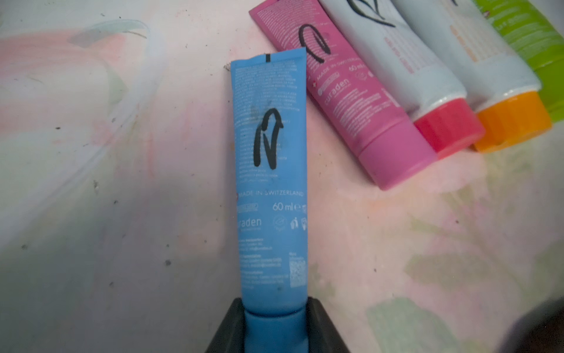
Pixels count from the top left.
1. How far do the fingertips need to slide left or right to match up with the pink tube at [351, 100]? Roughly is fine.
4 centimeters to the right
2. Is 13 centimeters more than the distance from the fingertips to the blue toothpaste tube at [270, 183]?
yes
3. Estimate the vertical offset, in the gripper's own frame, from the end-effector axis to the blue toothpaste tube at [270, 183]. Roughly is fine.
5 centimeters up
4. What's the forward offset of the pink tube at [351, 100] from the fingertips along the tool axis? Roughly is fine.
about 5 centimeters
